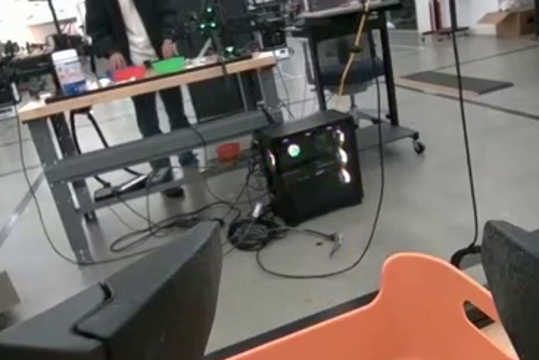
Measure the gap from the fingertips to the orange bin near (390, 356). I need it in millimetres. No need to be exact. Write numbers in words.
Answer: Two hundred thirty-eight millimetres.
